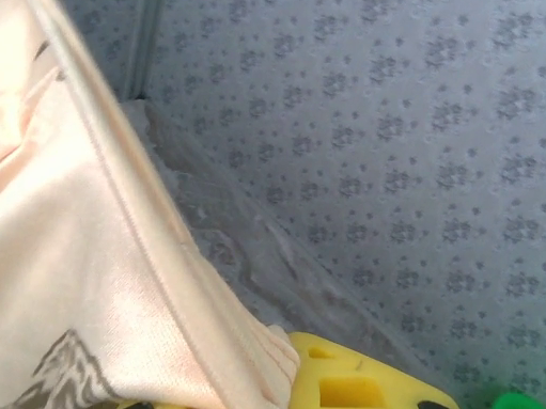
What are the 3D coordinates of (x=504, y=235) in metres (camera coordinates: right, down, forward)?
(0.327, 0.044, 0.581)

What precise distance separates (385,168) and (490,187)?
15.7 centimetres

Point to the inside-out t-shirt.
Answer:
[65, 262]

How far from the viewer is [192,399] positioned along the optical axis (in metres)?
0.066

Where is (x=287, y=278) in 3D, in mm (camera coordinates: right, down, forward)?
(27, 131, 745)

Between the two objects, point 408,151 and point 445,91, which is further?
point 408,151

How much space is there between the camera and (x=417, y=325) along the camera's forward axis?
28.62 inches

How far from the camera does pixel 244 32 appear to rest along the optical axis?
0.745 m

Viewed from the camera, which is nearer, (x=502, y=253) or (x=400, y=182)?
(x=502, y=253)

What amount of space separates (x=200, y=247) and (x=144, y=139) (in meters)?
0.285

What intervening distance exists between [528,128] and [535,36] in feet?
0.359

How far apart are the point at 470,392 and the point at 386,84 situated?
1.748ft

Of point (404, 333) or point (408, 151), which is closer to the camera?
point (408, 151)

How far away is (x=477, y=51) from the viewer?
0.522m

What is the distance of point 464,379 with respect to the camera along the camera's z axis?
70.4 centimetres

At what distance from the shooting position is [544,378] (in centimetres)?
61.5

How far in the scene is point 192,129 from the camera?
922 millimetres

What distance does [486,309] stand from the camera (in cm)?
63.6
